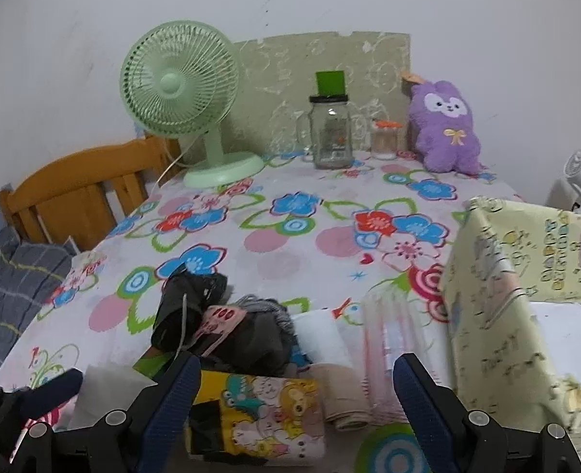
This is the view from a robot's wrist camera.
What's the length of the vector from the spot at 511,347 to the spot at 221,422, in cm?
about 14.1 centimeters
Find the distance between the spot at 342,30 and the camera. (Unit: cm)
about 52.0 centimeters
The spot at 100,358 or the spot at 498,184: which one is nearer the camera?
the spot at 100,358
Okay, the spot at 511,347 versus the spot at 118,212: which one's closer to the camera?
the spot at 511,347
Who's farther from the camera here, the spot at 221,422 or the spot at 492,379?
the spot at 221,422
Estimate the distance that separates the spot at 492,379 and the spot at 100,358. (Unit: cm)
about 29.5 centimeters
